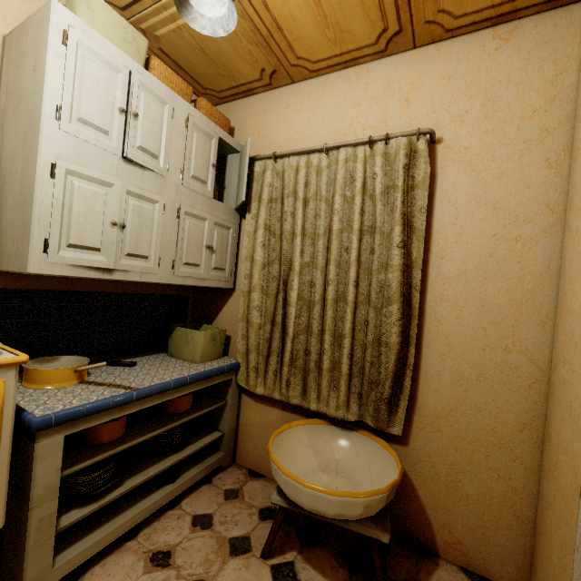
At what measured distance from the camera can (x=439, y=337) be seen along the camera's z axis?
1.65m

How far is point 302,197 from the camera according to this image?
6.48ft

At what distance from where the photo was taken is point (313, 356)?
76.8 inches

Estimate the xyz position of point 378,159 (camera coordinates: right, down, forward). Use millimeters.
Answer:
(525, -786, 1741)

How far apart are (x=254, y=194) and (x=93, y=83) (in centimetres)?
108

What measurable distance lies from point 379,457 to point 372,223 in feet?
4.46

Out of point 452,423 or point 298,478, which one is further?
point 452,423

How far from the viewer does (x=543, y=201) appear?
1.46 metres

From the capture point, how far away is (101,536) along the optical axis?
54.4 inches

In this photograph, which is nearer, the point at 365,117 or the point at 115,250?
the point at 115,250

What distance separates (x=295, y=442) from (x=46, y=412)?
1.24 m

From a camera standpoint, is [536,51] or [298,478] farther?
[536,51]

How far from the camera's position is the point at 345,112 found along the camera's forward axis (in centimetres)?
197

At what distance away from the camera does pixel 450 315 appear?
1628mm

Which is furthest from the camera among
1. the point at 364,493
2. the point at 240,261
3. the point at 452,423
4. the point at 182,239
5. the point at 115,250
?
the point at 240,261

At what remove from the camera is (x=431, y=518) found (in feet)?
5.35

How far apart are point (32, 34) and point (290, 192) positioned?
4.61 ft

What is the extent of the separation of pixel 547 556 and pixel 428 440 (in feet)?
1.93

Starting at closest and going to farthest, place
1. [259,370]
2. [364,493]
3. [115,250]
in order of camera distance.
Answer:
[364,493] < [115,250] < [259,370]

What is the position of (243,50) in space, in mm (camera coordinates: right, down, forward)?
(-307, -1579, 1910)

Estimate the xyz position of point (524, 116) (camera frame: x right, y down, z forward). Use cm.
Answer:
(121, -90, 151)

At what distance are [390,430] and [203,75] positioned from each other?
276 centimetres

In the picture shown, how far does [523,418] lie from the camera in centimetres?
146
